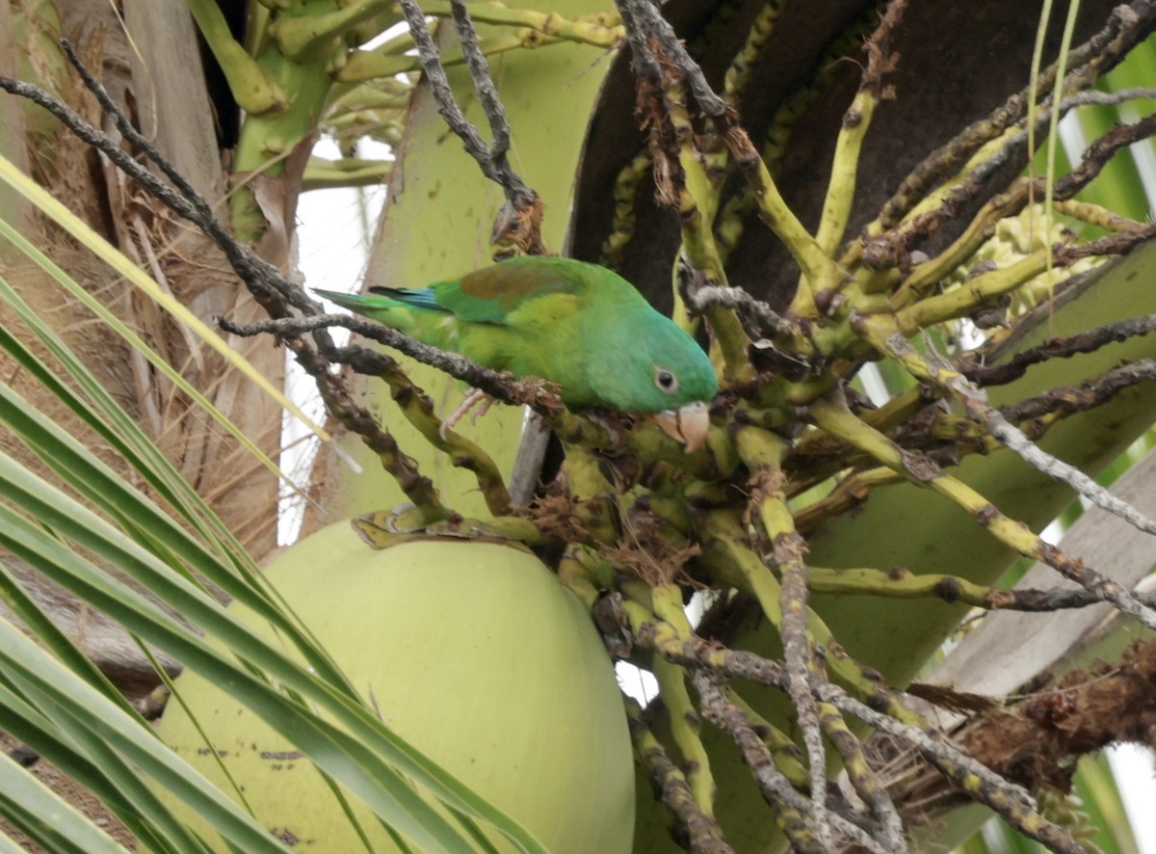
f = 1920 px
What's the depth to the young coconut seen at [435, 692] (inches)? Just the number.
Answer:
32
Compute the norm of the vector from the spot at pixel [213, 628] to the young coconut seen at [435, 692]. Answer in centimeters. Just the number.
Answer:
25
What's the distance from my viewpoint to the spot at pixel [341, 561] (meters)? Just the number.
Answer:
0.87
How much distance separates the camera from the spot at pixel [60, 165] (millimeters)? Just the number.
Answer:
1017
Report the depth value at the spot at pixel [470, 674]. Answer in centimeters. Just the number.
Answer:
82
